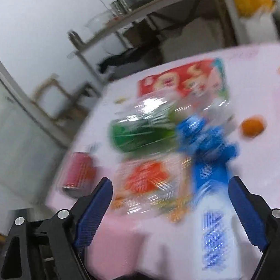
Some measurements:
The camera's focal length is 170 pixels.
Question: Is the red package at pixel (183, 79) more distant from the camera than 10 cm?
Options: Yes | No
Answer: Yes

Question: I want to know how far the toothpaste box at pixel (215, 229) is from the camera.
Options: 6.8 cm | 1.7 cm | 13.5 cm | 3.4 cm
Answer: 13.5 cm

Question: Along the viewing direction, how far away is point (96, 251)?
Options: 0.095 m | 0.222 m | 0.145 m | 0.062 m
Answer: 0.222 m

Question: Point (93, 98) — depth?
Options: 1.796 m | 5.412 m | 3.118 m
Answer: 1.796 m

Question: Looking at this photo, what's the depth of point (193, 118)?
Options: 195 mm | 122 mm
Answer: 195 mm

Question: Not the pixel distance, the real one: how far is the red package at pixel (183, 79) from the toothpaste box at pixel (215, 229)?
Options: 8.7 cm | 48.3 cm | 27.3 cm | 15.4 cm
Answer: 27.3 cm

